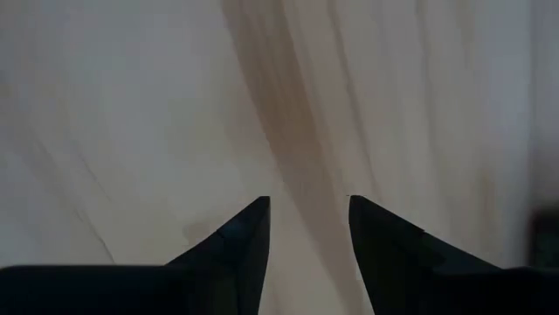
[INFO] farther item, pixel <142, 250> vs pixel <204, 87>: Pixel <142, 250>.
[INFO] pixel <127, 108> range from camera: 14.3 cm.
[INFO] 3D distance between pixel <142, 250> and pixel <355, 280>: 13.3 cm.
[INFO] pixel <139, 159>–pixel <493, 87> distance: 19.2 cm.
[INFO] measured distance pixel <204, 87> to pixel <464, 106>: 13.7 cm.
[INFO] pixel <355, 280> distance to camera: 18.2 cm.
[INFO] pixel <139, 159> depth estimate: 15.1 cm.
